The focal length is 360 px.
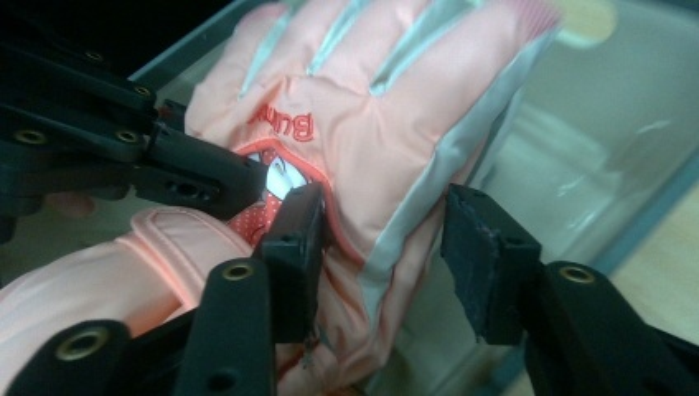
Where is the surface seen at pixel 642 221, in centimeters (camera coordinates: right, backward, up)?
(14.2, -17.2, -1.1)

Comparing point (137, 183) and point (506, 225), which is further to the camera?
point (137, 183)

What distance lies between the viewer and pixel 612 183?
18.2 cm

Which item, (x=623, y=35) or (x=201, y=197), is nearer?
(x=201, y=197)

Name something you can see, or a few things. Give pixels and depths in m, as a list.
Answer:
- glove (371,106): 0.092 m

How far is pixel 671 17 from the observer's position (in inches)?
5.16

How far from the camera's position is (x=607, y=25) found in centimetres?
15.0

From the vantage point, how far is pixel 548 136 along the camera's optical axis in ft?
0.66

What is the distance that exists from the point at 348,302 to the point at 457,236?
0.03 meters

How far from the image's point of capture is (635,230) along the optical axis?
171mm

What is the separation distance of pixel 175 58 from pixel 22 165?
0.12m

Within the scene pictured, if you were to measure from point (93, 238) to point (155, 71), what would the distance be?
97mm

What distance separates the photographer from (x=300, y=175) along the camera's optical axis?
4.02 inches

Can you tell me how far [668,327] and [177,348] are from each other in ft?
0.63

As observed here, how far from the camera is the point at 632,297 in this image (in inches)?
6.27

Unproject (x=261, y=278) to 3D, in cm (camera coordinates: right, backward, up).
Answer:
(-1.5, -6.2, -1.4)

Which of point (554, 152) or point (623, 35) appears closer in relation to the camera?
point (623, 35)

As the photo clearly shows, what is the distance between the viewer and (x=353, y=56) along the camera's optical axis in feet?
0.32
